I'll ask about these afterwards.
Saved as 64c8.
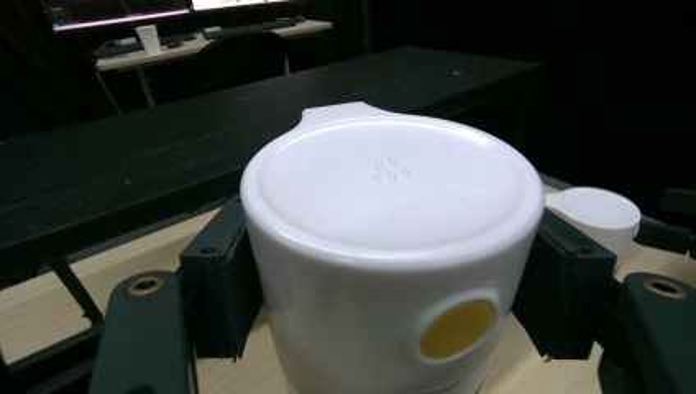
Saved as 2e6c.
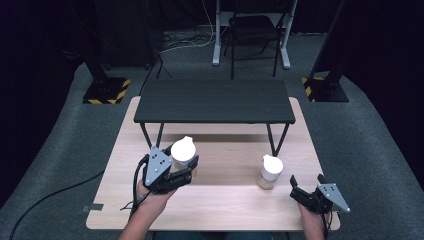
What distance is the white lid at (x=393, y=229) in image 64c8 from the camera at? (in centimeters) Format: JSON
{"result_cm": 5.9}
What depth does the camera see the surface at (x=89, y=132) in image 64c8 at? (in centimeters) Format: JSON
{"result_cm": 30.1}
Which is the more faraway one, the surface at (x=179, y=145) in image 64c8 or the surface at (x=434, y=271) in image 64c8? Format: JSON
{"result": "surface at (x=179, y=145) in image 64c8"}
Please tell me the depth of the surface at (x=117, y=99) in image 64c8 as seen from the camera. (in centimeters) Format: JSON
{"result_cm": 179.7}
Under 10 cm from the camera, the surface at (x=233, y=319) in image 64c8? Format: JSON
{"result": true}
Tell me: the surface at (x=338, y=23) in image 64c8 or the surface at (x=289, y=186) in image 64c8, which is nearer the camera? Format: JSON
{"result": "surface at (x=289, y=186) in image 64c8"}
